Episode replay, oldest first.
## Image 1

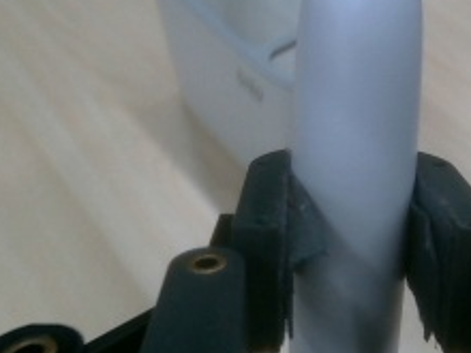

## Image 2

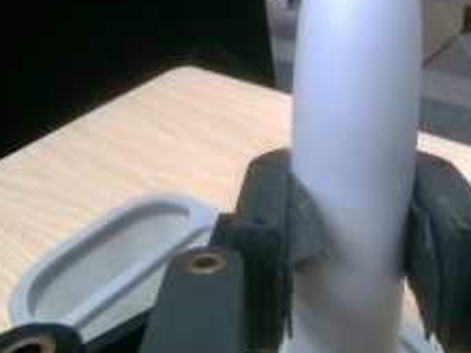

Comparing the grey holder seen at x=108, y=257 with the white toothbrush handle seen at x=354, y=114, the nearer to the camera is the white toothbrush handle.
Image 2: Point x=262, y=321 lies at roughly 7.5 centimetres from the camera.
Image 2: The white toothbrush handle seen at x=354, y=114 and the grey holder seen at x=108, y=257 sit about 15.0 centimetres from each other.
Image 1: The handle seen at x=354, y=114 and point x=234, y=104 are 18.5 centimetres apart.
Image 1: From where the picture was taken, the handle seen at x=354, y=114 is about 8.1 centimetres away.
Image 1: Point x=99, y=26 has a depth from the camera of 41.0 centimetres.
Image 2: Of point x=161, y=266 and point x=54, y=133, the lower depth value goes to point x=161, y=266.
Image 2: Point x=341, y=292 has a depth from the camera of 8.6 centimetres.
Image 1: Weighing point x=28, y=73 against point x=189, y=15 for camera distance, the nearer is point x=189, y=15.
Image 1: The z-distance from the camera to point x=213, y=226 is 29.7 centimetres.
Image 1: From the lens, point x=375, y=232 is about 8.5 centimetres away.
